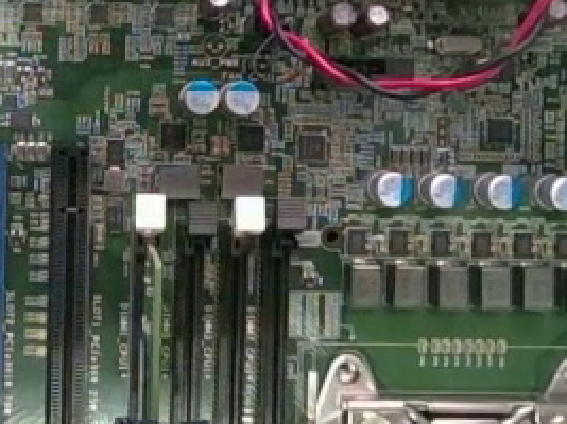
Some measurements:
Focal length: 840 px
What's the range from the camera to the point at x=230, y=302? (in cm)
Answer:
approx. 20.8 centimeters
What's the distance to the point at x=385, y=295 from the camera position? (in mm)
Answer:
approx. 215 millimeters
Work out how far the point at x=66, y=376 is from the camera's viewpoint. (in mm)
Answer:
approx. 201 millimeters
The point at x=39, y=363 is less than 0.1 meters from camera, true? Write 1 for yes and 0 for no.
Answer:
0
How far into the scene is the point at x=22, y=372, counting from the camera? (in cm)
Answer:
approx. 20.0 centimeters
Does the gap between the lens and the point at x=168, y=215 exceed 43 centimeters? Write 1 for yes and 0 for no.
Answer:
0
